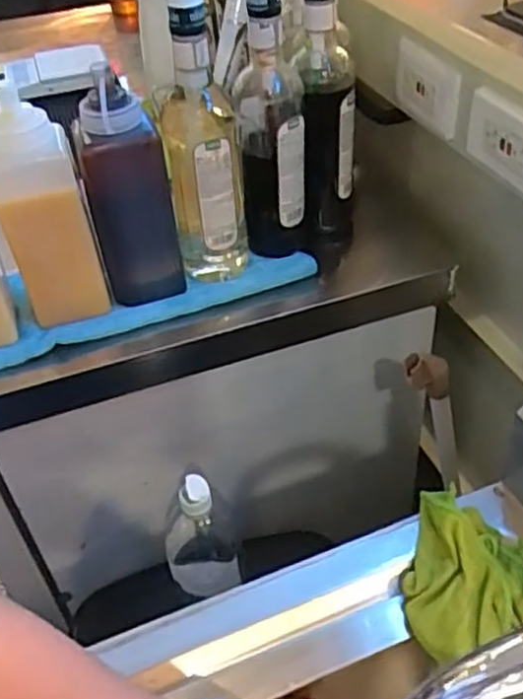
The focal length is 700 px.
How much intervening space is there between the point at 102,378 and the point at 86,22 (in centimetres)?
132.4

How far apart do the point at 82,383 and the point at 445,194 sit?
1.768 ft

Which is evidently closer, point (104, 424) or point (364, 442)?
point (104, 424)

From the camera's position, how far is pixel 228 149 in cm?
67.9

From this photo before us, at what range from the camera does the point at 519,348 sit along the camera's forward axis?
869 mm

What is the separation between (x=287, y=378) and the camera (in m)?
0.815

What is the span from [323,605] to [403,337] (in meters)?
0.399

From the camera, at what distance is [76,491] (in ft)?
2.679

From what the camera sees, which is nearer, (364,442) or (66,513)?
(66,513)

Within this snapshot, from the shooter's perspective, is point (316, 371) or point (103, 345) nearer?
point (103, 345)

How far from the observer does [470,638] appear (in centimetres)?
46.2

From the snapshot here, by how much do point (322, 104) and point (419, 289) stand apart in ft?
0.755

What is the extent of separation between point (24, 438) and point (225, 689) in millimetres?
374

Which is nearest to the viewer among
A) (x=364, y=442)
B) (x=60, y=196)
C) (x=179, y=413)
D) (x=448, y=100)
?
(x=60, y=196)

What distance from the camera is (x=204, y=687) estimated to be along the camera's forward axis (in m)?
0.466

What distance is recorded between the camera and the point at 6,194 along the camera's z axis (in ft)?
2.103

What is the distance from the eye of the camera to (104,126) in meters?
0.633

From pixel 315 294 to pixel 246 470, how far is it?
0.889 feet

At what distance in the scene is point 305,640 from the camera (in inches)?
19.23

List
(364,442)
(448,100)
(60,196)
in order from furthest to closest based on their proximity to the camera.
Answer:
(364,442)
(448,100)
(60,196)

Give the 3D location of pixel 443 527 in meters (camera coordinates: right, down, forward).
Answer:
(0.131, 0.127, 0.504)

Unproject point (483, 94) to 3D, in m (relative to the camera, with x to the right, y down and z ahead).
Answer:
(0.214, -0.247, 0.654)

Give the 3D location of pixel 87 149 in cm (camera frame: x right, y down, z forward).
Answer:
(-16.0, -18.4, 63.4)
